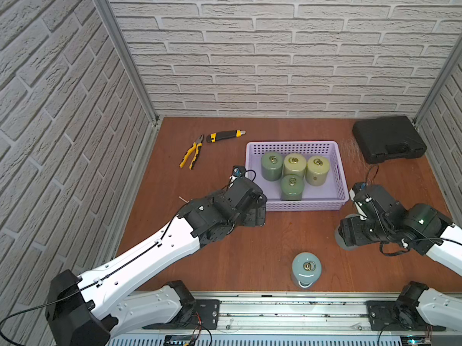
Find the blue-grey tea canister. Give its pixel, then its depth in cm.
(307, 267), 74.7 cm
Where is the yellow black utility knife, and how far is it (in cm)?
(213, 137), 113.6 cm
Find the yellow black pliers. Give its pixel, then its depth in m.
(197, 146), 1.109 m
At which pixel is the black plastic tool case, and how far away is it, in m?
(378, 140), 1.081 m
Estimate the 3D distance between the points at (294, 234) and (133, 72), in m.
0.835
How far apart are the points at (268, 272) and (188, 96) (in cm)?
76.9
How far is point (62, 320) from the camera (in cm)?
42.6
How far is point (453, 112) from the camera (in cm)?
103.9
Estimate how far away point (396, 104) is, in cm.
121.1
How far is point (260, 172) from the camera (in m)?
1.027
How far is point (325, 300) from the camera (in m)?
0.799
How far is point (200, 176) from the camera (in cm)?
106.0
